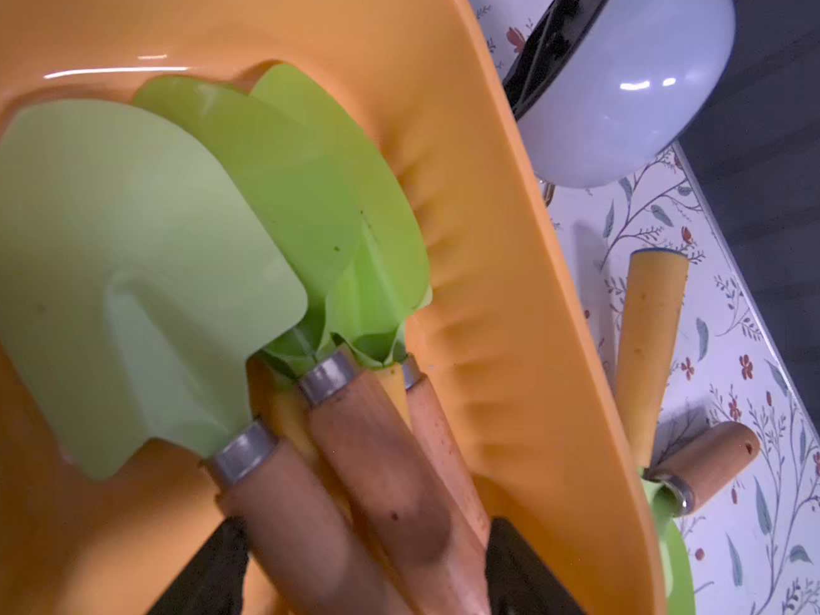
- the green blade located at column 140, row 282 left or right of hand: left
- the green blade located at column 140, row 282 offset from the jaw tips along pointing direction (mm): 34
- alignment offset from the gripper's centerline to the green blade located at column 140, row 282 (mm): 56 to the left / 44 up
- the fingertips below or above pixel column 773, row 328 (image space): below
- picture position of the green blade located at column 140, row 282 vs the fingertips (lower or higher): higher
